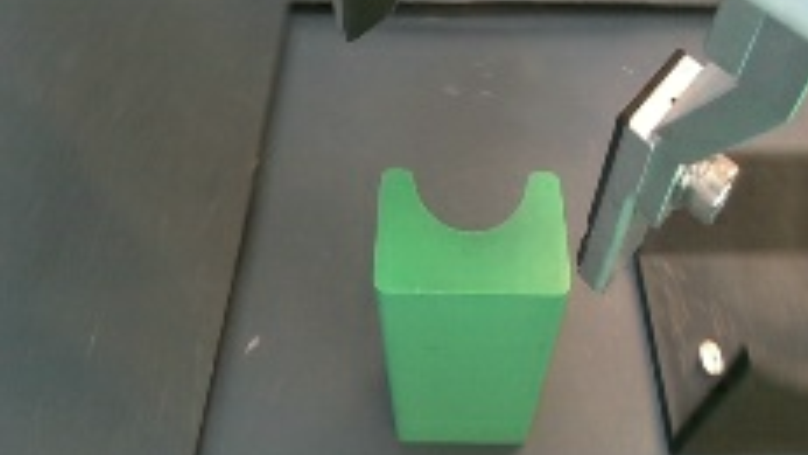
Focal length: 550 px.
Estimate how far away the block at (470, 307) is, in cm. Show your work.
True size ≈ 5.6 cm
Endpoints: (378, 305), (559, 309)
Size in pixels = √((559 - 378)² + (309 - 305)²) = 181 px
Depth = focal length · true size / size in pixels = 550 · 5.6 / 181 = 17.0 cm
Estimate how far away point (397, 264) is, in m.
0.166
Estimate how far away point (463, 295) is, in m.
0.163
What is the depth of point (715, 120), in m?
0.096
